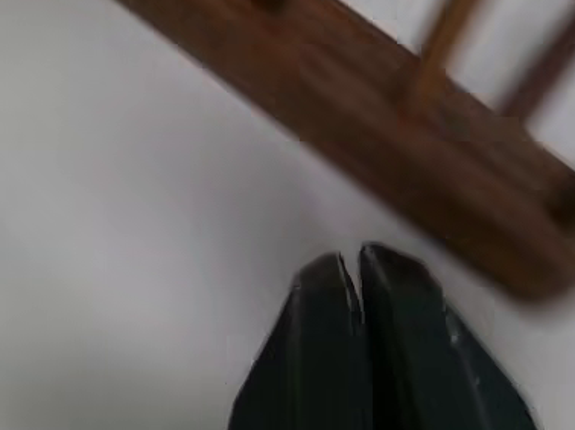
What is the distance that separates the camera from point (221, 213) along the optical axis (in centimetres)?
12.7

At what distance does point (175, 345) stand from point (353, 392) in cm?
6.0

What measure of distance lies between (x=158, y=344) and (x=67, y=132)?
5.2cm

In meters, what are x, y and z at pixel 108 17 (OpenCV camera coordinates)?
(-0.043, -0.048, 0.144)

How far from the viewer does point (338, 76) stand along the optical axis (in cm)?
13.2

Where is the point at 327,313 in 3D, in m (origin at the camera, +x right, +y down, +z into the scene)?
(0.005, 0.012, 0.074)

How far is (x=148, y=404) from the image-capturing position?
109 mm

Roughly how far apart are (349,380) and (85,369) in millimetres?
65

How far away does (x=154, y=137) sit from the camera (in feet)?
0.437

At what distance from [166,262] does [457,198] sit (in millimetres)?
60

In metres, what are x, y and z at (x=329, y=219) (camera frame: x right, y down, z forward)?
(0.009, 0.001, 0.126)

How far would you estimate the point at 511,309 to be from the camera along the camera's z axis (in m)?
0.115

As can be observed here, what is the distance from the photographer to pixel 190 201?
0.128 metres

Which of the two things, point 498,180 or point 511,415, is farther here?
point 498,180

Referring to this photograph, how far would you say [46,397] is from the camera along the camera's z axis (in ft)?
0.355

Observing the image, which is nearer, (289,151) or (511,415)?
(511,415)

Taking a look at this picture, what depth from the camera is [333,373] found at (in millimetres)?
65

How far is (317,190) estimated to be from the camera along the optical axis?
12.8 cm

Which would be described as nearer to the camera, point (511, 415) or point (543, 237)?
point (511, 415)
